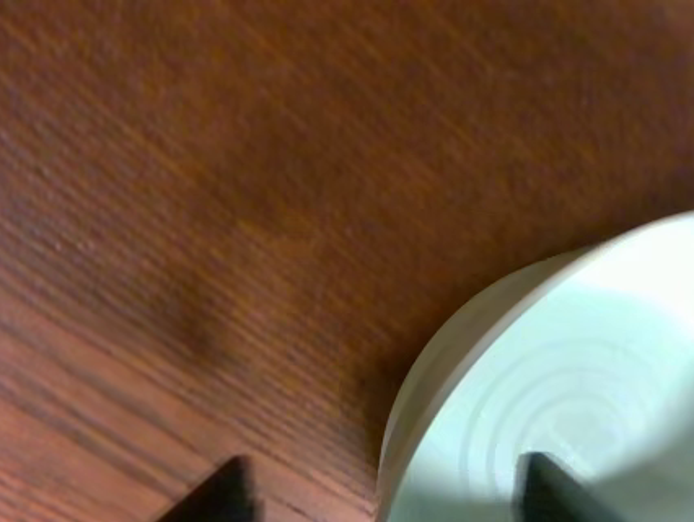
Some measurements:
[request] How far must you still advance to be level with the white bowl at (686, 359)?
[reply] 4.5 cm
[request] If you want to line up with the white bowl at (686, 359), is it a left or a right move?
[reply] right
